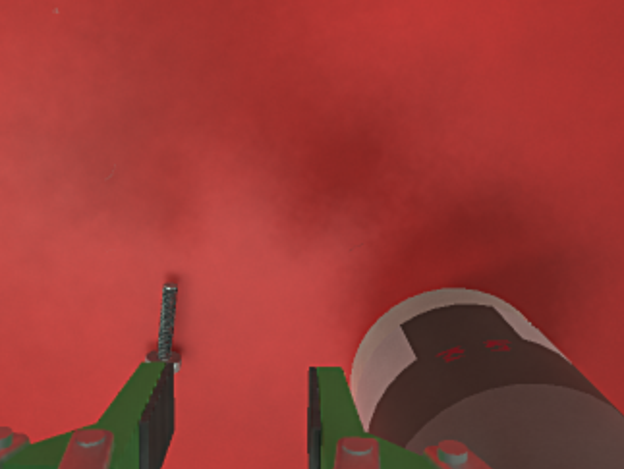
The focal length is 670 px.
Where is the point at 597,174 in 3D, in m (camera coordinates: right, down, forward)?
(0.092, -0.020, 0.220)

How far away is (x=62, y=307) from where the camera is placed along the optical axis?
0.220 metres

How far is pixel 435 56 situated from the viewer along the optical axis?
0.680ft

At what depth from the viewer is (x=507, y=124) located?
21.4 centimetres

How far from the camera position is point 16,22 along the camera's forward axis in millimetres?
197

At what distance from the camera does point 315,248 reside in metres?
0.220

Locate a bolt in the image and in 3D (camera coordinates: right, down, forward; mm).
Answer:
[167, 331], at (-47, 31, 216)

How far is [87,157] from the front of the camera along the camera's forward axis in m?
0.208

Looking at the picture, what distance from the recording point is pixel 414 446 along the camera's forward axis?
15.9 centimetres

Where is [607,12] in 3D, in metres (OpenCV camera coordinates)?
(0.091, -0.068, 0.207)

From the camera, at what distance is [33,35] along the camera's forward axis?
0.198 meters
